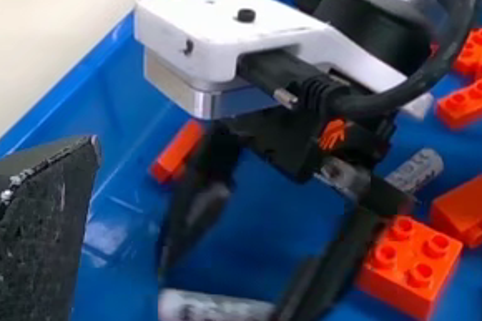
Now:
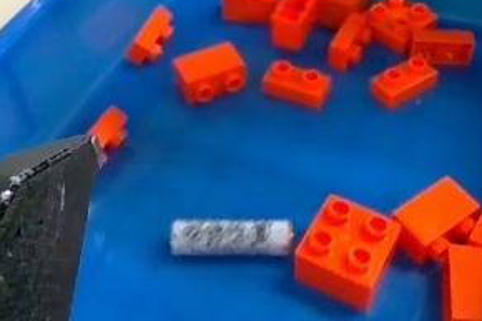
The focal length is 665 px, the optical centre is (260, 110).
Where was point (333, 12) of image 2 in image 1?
hidden
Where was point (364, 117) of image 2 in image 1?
[429, 137]
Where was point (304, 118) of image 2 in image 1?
hidden
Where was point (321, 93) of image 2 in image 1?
hidden
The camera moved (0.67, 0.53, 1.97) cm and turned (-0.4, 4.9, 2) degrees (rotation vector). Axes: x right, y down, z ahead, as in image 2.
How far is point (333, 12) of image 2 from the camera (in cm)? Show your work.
Match in image 1: hidden, so can't triangulate
Depth ≈ 34.9 cm
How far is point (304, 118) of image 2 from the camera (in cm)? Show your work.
Match in image 1: hidden, so can't triangulate
Depth ≈ 30.7 cm
